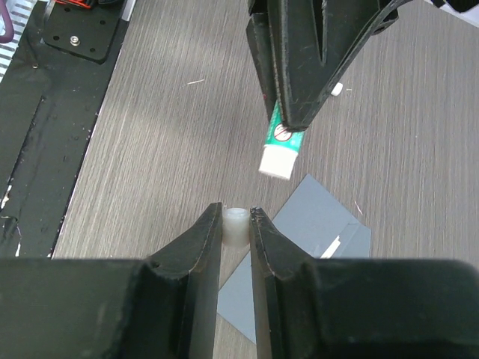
From the lens, the small white cap at (278, 158) is about 15.4cm away.
The breadth of the small white cap at (278, 158) is about 1.7cm.
From where the picture was taken, the green-labelled glue stick is about 15.3cm away.
